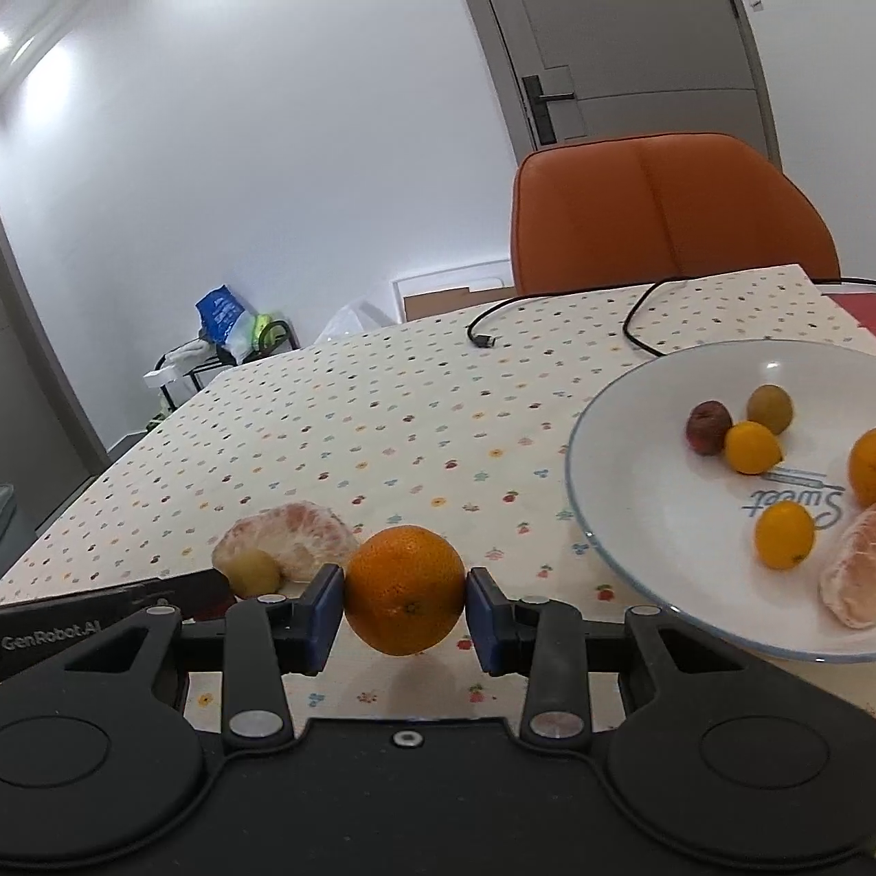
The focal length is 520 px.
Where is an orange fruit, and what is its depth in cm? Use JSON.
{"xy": [406, 578], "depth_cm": 12.6}
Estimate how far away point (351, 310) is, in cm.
173.0
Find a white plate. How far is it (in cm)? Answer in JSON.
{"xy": [669, 516], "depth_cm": 19.9}
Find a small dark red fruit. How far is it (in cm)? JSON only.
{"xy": [708, 423], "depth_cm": 21.6}
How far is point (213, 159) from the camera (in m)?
1.627
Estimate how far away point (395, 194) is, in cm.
158.0
